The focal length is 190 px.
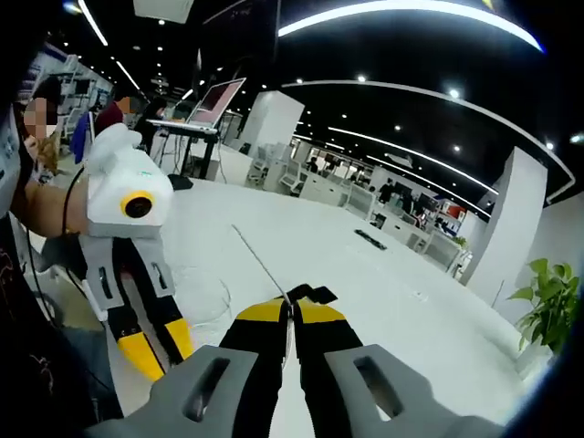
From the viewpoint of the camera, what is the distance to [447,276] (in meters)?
0.723

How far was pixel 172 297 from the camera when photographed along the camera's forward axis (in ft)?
0.454

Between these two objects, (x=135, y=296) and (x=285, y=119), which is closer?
(x=135, y=296)

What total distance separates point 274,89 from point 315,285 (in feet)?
17.196

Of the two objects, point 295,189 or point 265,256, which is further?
point 295,189

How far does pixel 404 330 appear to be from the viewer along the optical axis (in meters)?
0.265

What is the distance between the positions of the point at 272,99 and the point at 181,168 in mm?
3471

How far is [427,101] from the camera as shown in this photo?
7.022 feet

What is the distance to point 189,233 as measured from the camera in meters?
0.313

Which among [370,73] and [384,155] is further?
[384,155]

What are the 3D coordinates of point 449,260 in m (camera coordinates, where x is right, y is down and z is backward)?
(1.745, 0.468, -1.547)

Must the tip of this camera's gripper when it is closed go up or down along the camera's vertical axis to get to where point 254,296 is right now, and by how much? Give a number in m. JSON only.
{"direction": "down", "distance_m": 0.050}

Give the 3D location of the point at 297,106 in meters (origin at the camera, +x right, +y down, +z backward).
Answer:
(0.194, -2.860, -4.357)

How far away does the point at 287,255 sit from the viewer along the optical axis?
0.388 metres

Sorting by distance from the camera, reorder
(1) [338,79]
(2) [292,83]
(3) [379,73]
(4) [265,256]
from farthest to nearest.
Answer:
(2) [292,83] > (1) [338,79] > (3) [379,73] > (4) [265,256]

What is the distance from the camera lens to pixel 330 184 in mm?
2965

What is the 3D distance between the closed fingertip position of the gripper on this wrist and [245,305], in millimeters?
129

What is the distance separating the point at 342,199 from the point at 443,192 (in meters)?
3.646

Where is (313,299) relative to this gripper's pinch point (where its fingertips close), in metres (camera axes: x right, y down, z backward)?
(0.024, 0.070, -0.148)

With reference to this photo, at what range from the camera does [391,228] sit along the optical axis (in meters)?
2.274

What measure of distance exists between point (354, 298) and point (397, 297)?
0.144 meters

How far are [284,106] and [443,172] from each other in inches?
175.80

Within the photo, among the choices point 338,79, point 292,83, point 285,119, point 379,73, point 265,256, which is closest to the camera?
point 265,256

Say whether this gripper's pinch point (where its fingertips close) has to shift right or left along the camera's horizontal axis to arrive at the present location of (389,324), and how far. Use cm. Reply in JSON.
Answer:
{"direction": "right", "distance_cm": 16.4}

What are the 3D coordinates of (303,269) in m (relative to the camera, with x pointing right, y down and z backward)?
(0.025, 0.098, -0.356)

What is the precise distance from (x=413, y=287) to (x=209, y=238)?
54.5 cm

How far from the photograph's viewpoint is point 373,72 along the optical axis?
2.222 m
